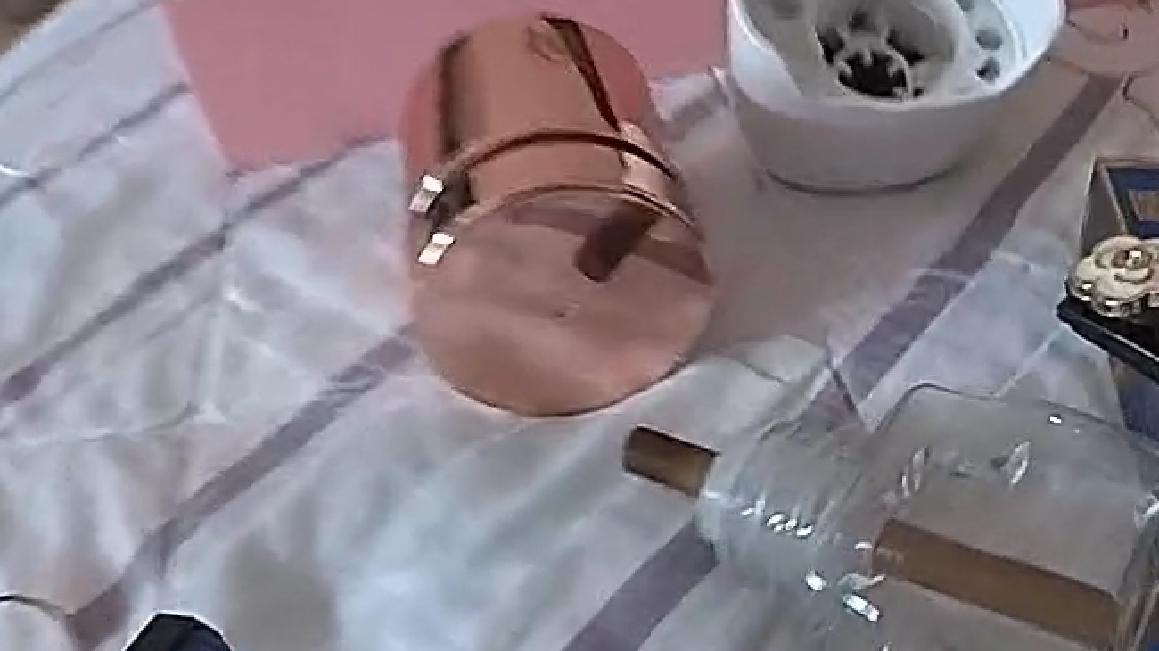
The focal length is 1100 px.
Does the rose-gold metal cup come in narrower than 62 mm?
Yep
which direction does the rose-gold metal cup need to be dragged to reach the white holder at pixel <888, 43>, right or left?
Right
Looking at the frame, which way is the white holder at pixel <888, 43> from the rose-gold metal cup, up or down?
Up
